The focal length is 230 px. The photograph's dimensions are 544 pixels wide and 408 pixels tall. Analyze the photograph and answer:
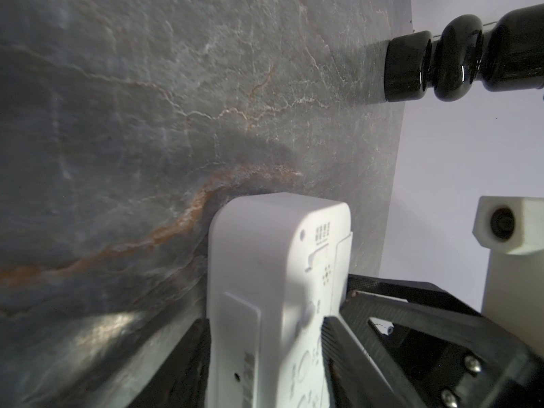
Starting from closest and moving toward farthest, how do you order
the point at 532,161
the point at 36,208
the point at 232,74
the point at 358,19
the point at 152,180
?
the point at 36,208 → the point at 152,180 → the point at 232,74 → the point at 358,19 → the point at 532,161

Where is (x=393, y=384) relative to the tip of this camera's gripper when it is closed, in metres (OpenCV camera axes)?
(0.063, 0.033, 0.020)

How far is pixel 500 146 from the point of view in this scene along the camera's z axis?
53.9cm

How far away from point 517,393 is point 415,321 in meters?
0.038

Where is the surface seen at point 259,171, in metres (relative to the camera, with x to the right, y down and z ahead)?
(-0.008, -0.018, 0.136)

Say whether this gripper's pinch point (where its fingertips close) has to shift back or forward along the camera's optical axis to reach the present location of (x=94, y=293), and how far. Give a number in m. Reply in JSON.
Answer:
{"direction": "back", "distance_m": 0.023}

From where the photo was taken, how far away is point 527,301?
11.5cm

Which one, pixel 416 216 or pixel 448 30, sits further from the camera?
pixel 416 216

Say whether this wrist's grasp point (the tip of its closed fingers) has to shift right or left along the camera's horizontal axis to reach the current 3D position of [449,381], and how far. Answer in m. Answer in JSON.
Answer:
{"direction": "right", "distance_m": 0.085}

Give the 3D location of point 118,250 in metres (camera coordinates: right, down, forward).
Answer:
(-0.053, 0.015, 0.077)

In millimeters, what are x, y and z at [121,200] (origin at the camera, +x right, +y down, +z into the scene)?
(-51, -1, 76)

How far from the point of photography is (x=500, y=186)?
53.9cm

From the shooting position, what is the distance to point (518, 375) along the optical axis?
96mm

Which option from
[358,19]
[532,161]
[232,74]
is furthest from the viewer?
[532,161]

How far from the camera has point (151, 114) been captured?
0.263ft

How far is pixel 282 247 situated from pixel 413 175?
0.630m

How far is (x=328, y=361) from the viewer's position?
0.289 ft

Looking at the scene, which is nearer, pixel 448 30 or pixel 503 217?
pixel 503 217

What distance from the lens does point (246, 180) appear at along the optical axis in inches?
5.02

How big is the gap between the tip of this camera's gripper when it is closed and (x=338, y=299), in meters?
0.045

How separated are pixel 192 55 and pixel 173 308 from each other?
100mm

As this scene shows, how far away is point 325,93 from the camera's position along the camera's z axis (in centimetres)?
19.7

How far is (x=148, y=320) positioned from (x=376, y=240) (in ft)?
1.639

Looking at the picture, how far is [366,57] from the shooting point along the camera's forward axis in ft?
0.914

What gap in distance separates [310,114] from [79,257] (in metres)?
0.164

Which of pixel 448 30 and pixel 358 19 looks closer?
pixel 358 19

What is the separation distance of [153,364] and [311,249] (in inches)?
3.14
